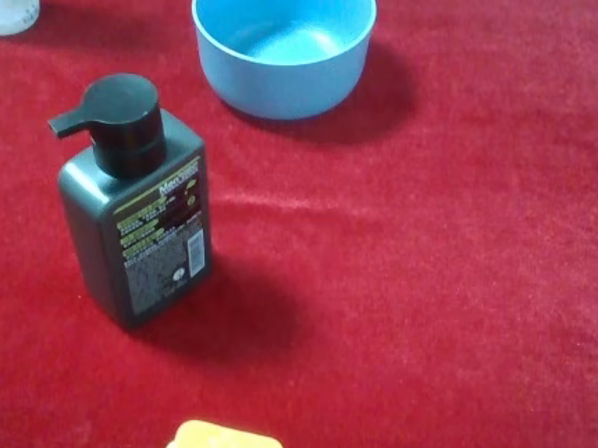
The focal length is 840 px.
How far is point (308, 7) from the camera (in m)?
0.570
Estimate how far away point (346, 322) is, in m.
0.437
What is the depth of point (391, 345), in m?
0.428
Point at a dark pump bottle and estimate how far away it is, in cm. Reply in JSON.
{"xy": [134, 189], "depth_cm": 36.2}
